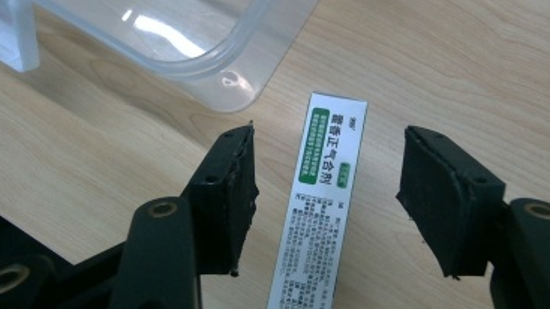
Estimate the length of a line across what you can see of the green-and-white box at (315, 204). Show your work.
Physical span ≈ 2.5 cm
Edges: (290, 199), (346, 210)
Apparent span = √((346 − 290)² + (210 − 199)²) = 57 px
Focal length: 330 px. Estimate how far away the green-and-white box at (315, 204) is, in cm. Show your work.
Depth = focal length × physical span / apparent span = 330 × 2.5 / 57 = 14.5 cm
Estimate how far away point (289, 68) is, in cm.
26.0
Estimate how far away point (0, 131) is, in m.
0.255
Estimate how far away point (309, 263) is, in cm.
14.2
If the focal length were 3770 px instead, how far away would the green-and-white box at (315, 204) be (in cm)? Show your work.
Depth = focal length × physical span / apparent span = 3770 × 2.5 / 57 = 165.4 cm
